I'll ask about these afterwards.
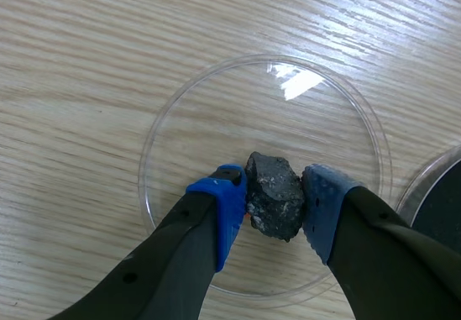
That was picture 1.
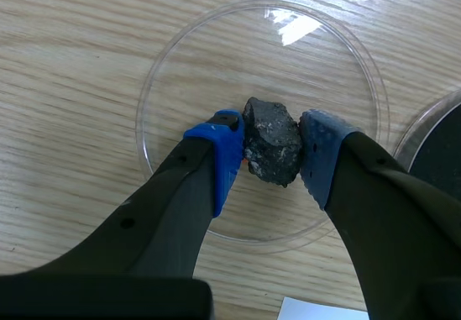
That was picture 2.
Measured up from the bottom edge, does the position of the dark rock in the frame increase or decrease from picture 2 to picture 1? Decrease
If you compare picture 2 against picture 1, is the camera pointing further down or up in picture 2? Down
